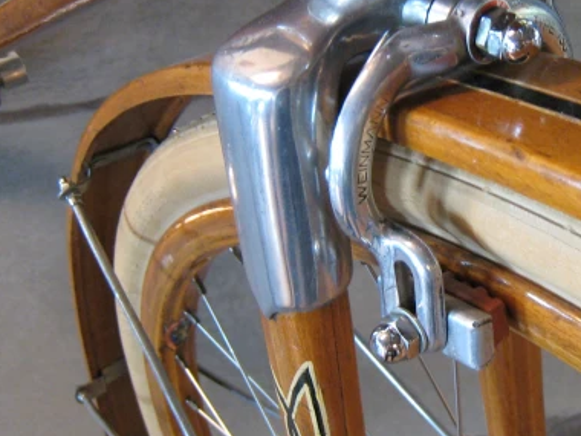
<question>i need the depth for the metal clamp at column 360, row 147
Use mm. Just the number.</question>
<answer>396</answer>
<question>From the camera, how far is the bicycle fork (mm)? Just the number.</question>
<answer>401</answer>
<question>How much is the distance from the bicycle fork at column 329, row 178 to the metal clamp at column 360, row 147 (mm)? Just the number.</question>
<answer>14</answer>
